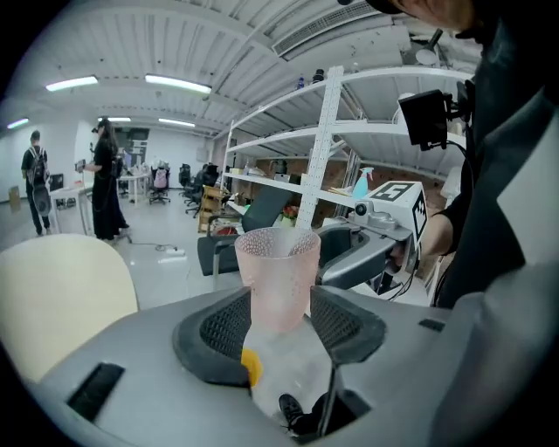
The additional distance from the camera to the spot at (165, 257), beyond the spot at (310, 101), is 26.4 cm.
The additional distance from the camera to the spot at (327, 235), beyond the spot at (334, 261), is 6.5 cm.
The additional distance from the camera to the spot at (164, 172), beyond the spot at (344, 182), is 138.1 cm.
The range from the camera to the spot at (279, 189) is 106.0 cm.
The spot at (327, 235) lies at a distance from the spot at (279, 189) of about 92.4 cm.
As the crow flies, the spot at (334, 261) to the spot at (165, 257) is 186.4 cm.
